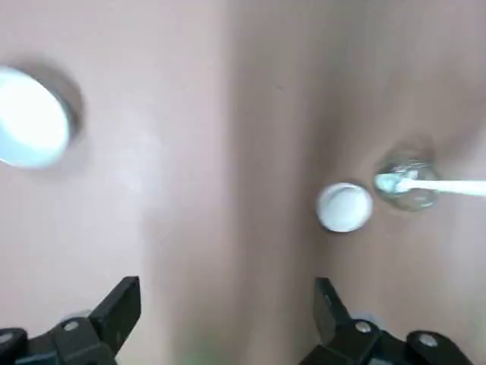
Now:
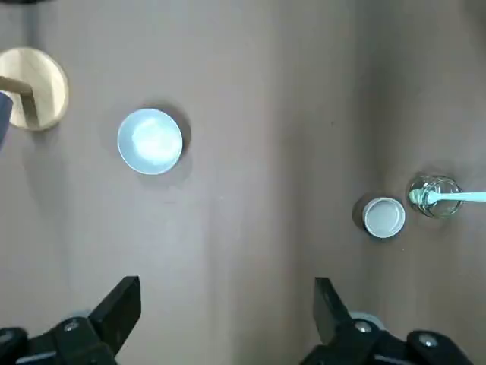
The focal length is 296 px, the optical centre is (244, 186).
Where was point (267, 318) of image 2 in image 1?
[207, 325]
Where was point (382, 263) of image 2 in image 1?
[341, 259]
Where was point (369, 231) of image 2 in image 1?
[327, 225]
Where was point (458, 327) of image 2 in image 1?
[420, 320]
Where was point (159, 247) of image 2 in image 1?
[62, 254]
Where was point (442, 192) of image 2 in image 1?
[416, 178]
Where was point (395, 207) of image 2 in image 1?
[360, 195]
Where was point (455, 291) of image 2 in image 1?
[421, 285]
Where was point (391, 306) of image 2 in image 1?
[350, 304]
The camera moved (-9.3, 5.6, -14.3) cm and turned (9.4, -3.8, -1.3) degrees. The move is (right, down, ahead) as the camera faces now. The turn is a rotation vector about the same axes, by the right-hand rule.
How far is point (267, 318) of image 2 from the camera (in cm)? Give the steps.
Match in image 1: (207, 325)
Lens distortion: small
Without the rotation = (207, 325) rotated by (-9.4, 3.8, 1.3) degrees = (220, 388)
Shift in y = 388 - 318 = 70 px
Pixels from centre = 388 - 186 = 202 px
Depth = (focal length * move down - pixels from centre * move ahead) / shift = (296 * 5.6 - 202 * (-14.3)) / 70 = (1657.6 - (-2888.6)) / 70 = 4546.2 / 70 = 64.9 cm
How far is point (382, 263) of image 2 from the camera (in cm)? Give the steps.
Match in image 1: (341, 259)
Lens distortion: small
Without the rotation = (341, 259) rotated by (-9.4, 3.8, 1.3) degrees = (367, 319)
Shift in y = 319 - 263 = 56 px
Pixels from centre = 319 - 186 = 133 px
Depth = (focal length * move down - pixels from centre * move ahead) / shift = (296 * 5.6 - 133 * (-14.3)) / 56 = (1657.6 - (-1901.9)) / 56 = 3559.5 / 56 = 63.6 cm
